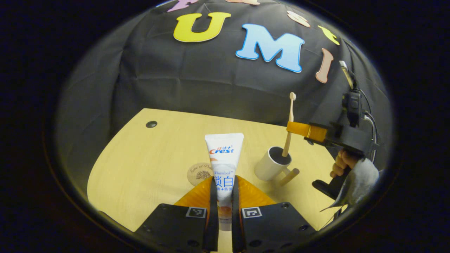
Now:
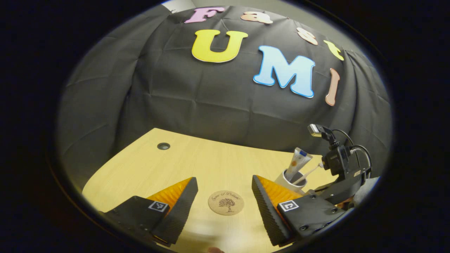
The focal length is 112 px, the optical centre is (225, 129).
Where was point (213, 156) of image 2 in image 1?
[197, 129]
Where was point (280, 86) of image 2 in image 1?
[264, 60]
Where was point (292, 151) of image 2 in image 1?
[279, 124]
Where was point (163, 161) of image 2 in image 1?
[152, 139]
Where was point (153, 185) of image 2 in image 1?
[142, 162]
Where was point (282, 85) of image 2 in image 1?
[267, 59]
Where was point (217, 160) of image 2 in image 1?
[200, 132]
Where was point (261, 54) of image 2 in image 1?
[244, 31]
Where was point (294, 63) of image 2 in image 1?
[280, 39]
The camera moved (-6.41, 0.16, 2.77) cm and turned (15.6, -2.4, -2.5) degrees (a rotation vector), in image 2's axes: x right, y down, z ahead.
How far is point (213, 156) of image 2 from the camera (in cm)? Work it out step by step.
Match in image 1: (197, 129)
Lens distortion: too large to triangulate
Estimated depth ≈ 47.4 cm
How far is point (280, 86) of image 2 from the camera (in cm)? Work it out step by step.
Match in image 1: (264, 60)
Lens distortion: too large to triangulate
Estimated depth ≈ 59.1 cm
